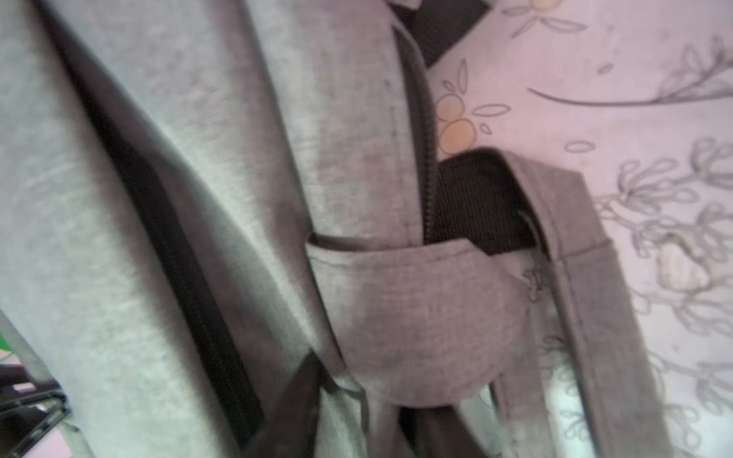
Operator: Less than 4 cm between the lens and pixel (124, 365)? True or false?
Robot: false
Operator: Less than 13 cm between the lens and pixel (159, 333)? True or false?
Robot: true
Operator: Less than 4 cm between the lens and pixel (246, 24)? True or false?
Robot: false
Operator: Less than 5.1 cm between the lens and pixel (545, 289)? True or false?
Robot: false
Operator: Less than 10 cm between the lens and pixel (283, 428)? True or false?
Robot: true
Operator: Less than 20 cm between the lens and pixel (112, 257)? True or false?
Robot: true
